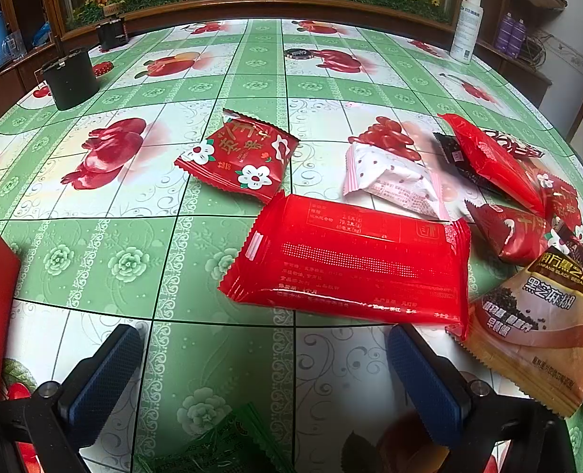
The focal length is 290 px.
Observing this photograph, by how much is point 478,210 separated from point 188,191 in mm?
163

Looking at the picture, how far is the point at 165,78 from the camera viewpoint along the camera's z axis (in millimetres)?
258

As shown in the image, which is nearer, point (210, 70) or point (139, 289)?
point (139, 289)

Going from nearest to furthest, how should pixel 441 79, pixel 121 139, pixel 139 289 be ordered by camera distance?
pixel 139 289, pixel 121 139, pixel 441 79

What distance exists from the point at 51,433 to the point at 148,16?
4.201 ft

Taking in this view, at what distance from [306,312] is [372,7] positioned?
1.261 meters

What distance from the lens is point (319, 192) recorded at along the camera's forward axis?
0.161m

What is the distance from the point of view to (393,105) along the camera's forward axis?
0.791ft

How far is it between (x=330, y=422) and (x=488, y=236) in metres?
0.123

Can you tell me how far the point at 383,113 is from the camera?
0.227 meters

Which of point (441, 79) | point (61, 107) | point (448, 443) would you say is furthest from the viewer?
point (441, 79)

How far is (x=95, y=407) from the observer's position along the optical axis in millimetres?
60

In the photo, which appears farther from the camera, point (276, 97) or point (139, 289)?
point (276, 97)

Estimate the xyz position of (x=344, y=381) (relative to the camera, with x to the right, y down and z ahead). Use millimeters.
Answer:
(21, 56, 102)

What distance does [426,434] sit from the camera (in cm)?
8.8

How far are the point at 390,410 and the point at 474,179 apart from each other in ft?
0.537

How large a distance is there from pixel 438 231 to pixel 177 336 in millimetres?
126

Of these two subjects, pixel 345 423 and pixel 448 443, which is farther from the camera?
pixel 345 423

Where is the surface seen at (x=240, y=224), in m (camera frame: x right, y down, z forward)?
(-0.025, -0.006, 0.144)

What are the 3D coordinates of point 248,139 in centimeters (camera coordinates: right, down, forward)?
(-2.4, -5.6, 15.9)

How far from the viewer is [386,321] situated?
11.2 cm

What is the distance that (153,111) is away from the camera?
0.212m

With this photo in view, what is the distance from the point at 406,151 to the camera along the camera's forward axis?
19.5 centimetres
